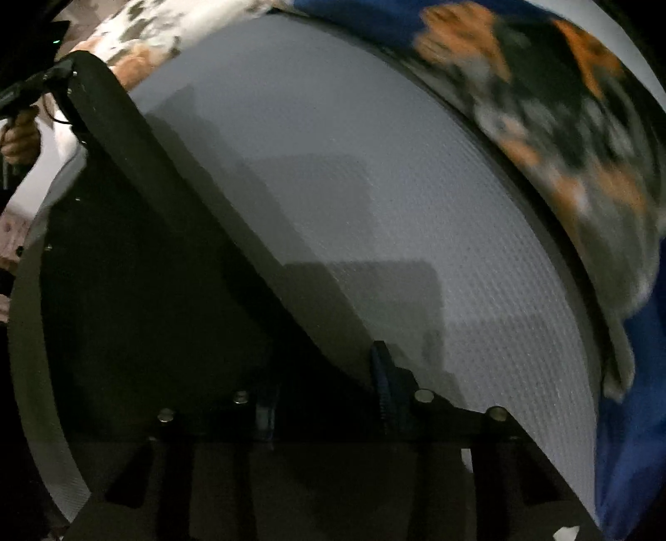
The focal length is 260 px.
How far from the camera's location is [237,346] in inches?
5.25

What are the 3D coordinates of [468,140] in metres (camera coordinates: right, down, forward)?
(0.099, -0.102, 0.146)

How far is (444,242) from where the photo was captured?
5.23 inches

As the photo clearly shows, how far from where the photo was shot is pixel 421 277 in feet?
0.428

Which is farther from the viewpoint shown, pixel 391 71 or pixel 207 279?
pixel 391 71

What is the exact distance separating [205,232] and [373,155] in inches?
4.78

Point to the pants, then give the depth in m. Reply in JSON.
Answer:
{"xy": [158, 266], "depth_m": 0.150}

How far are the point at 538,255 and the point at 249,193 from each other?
0.628 ft

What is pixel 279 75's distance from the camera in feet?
0.617

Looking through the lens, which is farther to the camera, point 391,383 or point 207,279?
point 207,279

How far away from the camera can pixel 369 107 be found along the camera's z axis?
0.533 feet

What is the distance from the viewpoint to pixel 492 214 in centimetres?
13.2

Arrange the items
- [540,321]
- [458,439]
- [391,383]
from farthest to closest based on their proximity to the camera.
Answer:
1. [540,321]
2. [391,383]
3. [458,439]

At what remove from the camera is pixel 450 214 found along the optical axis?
5.36 inches

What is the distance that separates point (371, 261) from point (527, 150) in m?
0.125

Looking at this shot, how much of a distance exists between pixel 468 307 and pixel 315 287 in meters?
0.084

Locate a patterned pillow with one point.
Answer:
(158, 25)

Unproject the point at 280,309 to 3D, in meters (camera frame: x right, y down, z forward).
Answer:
(-0.027, 0.015, 0.136)

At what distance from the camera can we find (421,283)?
0.426 ft
